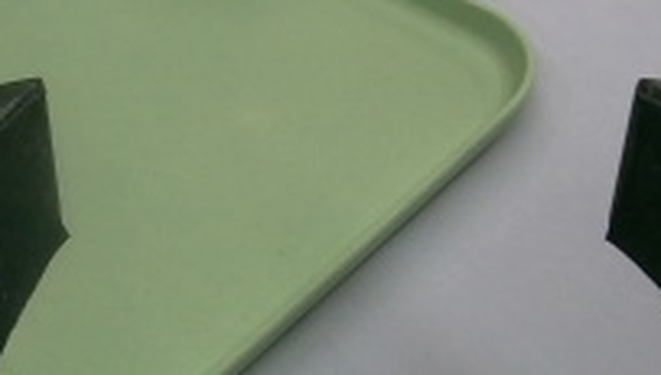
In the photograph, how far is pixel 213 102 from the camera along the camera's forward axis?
240mm

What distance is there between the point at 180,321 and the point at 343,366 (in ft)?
0.148

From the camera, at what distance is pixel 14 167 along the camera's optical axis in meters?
0.086

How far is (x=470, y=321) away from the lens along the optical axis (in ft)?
0.604

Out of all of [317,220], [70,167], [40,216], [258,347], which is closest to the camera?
[40,216]

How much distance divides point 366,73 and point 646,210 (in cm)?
15.3

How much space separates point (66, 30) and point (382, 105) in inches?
5.25

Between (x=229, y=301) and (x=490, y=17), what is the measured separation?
129 millimetres

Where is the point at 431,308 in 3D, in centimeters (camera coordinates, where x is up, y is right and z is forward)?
(-3.1, 2.6, 18.8)

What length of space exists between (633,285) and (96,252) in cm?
14.7

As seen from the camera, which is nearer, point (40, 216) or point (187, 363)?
point (40, 216)

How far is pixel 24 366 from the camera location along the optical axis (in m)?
0.185

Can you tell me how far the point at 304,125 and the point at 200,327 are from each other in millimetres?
75

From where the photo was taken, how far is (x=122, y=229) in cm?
21.0

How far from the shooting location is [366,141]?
0.222m

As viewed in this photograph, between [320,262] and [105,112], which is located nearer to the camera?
[320,262]

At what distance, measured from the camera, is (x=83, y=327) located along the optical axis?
19.1 centimetres

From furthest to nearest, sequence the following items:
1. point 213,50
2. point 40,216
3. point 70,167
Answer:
1. point 213,50
2. point 70,167
3. point 40,216

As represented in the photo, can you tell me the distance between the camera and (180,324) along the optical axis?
189mm

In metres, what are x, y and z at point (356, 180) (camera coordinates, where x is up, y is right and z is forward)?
(0.002, 0.008, 0.213)

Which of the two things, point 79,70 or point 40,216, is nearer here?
point 40,216

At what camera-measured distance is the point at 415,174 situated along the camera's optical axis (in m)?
0.212

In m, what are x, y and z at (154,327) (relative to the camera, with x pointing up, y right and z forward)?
(-0.037, -0.047, 0.189)
